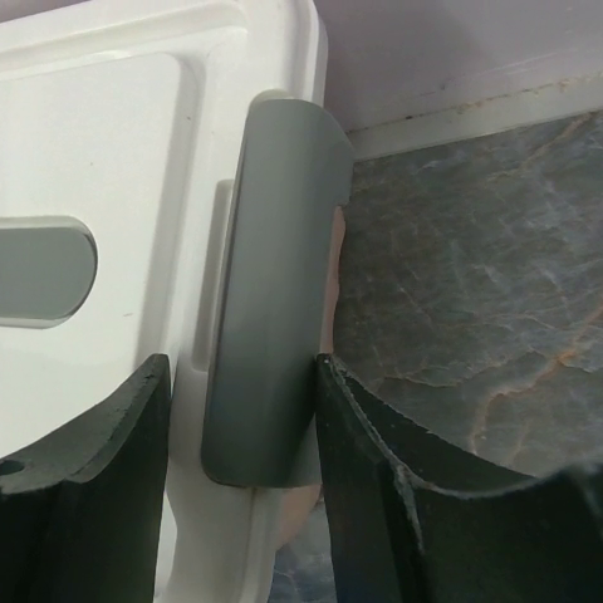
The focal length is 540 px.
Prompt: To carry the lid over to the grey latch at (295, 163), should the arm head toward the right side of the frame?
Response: Yes

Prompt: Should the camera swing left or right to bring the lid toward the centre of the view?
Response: Left

